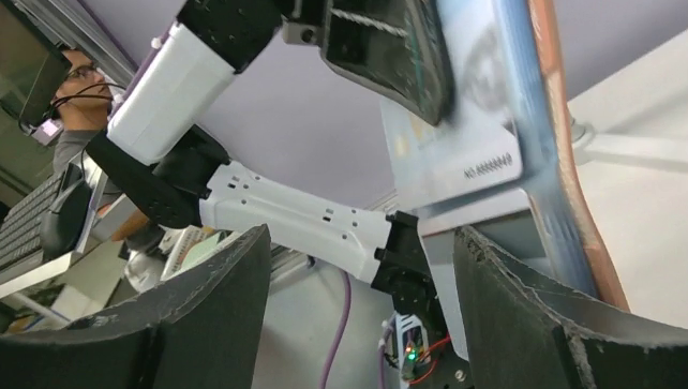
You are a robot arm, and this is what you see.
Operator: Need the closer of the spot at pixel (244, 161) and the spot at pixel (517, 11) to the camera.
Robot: the spot at pixel (517, 11)
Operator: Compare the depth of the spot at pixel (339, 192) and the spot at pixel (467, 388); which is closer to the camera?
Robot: the spot at pixel (467, 388)
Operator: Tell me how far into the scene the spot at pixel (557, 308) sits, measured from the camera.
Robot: 80 millimetres
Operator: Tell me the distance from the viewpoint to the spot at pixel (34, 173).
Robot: 4832 millimetres
